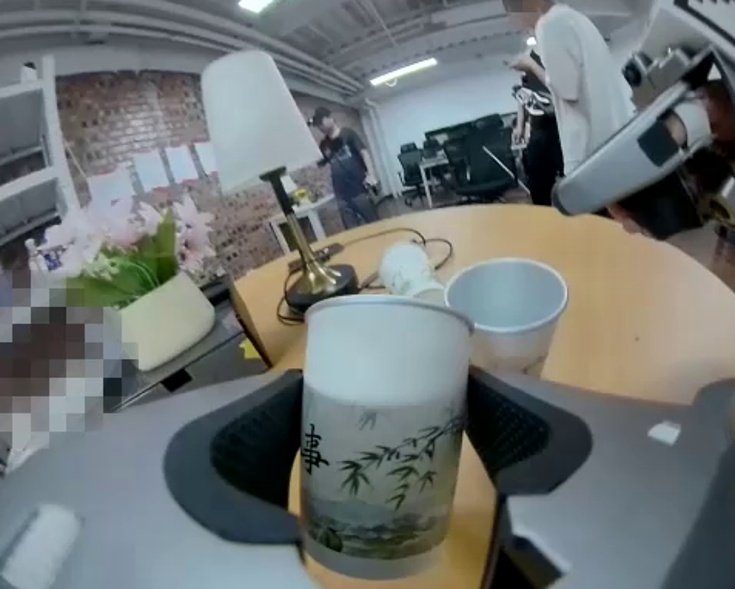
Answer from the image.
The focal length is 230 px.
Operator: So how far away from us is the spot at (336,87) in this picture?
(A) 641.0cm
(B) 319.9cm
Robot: B
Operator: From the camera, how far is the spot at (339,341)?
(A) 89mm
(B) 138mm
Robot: A
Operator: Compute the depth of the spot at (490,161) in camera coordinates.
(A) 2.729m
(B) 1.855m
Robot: B
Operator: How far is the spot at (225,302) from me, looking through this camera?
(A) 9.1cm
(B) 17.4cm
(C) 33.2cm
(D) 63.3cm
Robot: C
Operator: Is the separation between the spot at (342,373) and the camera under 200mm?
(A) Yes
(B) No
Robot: A
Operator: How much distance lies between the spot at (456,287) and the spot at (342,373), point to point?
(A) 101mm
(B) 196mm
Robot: A
